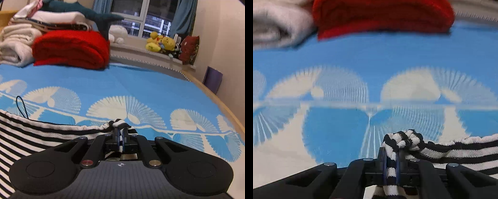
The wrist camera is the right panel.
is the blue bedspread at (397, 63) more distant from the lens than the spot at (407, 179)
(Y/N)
Y
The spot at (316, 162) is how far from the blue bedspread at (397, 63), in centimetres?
~34.9 cm
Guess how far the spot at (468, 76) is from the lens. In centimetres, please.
~43.6 cm
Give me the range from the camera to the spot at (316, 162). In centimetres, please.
~26.2 cm
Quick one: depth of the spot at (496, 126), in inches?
~11.5 in
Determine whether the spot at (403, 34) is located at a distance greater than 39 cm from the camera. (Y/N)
Y
